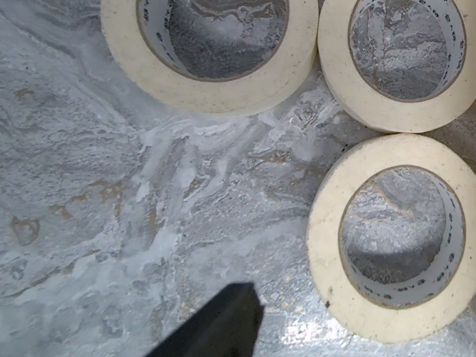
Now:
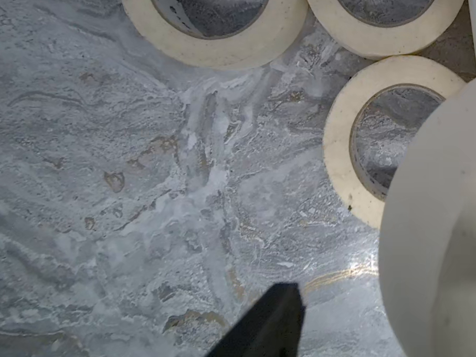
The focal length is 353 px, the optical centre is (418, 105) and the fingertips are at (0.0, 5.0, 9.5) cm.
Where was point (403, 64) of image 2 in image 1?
[413, 144]
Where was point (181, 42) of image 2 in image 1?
[164, 77]
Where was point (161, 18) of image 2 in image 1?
[145, 45]
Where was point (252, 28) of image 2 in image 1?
[252, 76]
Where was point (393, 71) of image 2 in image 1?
[401, 150]
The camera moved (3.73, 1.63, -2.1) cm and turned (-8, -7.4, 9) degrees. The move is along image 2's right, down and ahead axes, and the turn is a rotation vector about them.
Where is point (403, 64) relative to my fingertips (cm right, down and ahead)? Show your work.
In image 1: (413, 144)
Lens distortion: small
With the camera's turn undone = (413, 144) rotated by (8, 7.4, -9) degrees = (461, 91)
Disparity in x = 461 - 403 = 58 px
Pixels from centre = 461 - 418 = 43 px
Depth = (focal length · move right - pixels from centre · move ahead) / disparity = (353 · 3.73 - 43 · (-2.1)) / 58 = (1316.69 - (-90.3)) / 58 = 1406.99 / 58 = 24.3 cm
Right of the camera = (x - centre x) · depth / focal length = (403 - 418) · 24.3 / 353 = -1.0 cm
Down from the camera = (y - centre y) · depth / focal length = (64 - 105) · 24.3 / 353 = -2.8 cm
From the fingertips = (right, down, depth) - fingertips = (-1.0, -2.8, 24.3) - (0.0, 5.0, 9.5) = (-1.0, -7.8, 14.8) cm
Between the fingers? no
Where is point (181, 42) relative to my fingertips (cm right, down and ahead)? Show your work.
In image 1: (164, 77)
Lens distortion: small
With the camera's turn undone = (164, 77) rotated by (8, 7.4, -9) degrees = (220, 65)
Disparity in x = 220 - 181 = 39 px
Pixels from centre = 220 - 418 = -198 px
Depth = (focal length · move right - pixels from centre · move ahead) / disparity = (353 · 3.73 - (-198) · (-2.1)) / 39 = (1316.69 - 415.8) / 39 = 900.89 / 39 = 23.1 cm
Right of the camera ≈ -15.5 cm
Down from the camera ≈ -3.9 cm
From the fingertips = (right, down, depth) - fingertips = (-15.5, -3.9, 23.1) - (0.0, 5.0, 9.5) = (-15.5, -8.9, 13.6) cm
Between the fingers? no
